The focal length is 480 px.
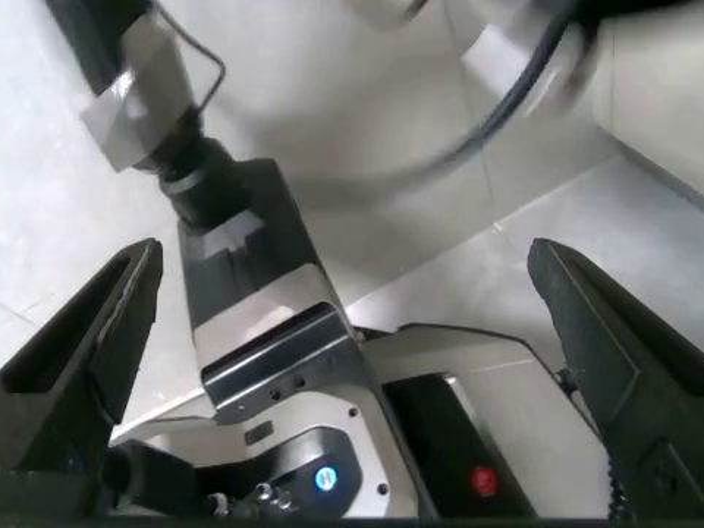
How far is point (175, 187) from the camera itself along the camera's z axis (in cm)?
52.7

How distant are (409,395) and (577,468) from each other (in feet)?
0.672

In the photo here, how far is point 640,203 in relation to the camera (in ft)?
2.879

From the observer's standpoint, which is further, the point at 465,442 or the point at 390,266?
the point at 390,266

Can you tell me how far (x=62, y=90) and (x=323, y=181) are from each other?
0.390 metres

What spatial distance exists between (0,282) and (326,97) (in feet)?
1.929

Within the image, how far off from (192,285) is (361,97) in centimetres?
36.9

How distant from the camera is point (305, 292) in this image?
1.576 ft

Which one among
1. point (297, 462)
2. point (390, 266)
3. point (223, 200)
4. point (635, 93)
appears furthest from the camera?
point (390, 266)

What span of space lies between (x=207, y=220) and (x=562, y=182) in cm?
70.2

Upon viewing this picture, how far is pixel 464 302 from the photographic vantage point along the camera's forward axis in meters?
0.917

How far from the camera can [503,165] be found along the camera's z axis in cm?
87.5

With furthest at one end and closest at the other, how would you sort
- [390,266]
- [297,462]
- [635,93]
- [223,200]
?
[390,266] > [635,93] > [223,200] > [297,462]

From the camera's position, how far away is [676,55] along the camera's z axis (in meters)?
0.605

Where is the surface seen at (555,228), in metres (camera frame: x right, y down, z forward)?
(0.375, -0.067, 0.920)

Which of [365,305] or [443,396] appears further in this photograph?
[365,305]

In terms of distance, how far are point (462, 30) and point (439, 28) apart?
36mm

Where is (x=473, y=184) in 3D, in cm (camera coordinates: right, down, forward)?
(21.7, -14.5, 88.8)

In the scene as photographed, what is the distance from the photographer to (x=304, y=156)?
742 mm

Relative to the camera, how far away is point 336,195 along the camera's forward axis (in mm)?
815

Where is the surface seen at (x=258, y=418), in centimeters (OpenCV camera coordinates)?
(-8.6, 14.3, 43.7)

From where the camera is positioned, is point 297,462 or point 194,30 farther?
point 194,30

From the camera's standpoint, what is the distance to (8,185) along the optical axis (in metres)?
0.617
